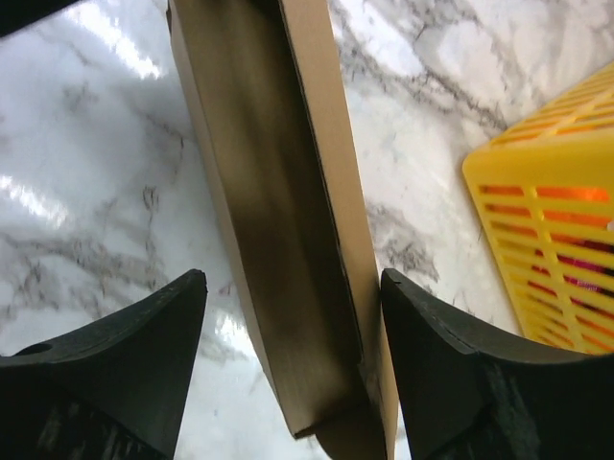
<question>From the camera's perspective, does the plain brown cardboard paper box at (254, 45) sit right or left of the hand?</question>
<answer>left</answer>
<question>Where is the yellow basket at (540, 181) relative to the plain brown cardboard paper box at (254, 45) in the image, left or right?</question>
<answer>right</answer>
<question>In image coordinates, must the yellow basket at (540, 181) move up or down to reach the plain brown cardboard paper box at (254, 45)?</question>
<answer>up</answer>
